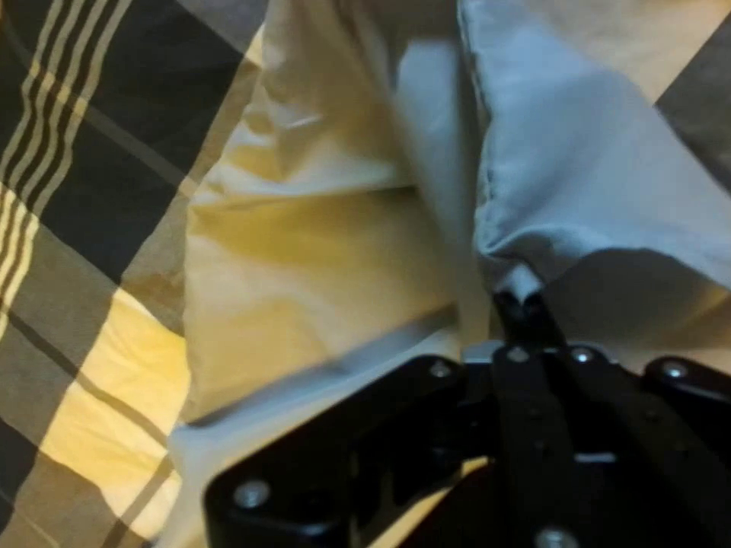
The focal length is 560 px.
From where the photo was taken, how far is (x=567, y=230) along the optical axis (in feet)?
0.531

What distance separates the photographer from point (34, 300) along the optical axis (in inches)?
14.70

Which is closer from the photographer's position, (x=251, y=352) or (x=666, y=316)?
(x=666, y=316)

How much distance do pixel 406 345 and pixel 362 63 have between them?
0.130 meters

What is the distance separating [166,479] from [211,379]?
104 millimetres

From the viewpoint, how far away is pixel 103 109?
1.025 ft

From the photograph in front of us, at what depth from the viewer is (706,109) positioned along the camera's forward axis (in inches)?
7.84

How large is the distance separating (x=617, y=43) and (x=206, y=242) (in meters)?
0.205

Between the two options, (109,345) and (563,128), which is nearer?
(563,128)

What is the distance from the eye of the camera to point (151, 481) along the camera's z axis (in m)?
0.381

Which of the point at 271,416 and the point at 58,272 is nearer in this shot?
the point at 271,416

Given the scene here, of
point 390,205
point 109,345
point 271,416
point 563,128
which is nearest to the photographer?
point 563,128

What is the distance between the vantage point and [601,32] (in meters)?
0.198

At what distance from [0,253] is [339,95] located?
26.6 centimetres

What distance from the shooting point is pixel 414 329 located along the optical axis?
0.269 metres

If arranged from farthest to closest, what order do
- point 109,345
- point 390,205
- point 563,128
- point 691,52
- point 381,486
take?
point 109,345 → point 390,205 → point 691,52 → point 563,128 → point 381,486

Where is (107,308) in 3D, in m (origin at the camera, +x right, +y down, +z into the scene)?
(-0.153, 0.021, 0.349)

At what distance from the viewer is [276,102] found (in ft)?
0.819

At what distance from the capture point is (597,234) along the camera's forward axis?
162 mm

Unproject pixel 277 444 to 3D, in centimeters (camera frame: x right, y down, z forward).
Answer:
(-1.5, 3.0, 9.9)

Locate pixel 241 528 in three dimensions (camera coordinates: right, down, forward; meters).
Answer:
(-0.018, 0.036, 0.081)

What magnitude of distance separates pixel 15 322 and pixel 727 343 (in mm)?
407
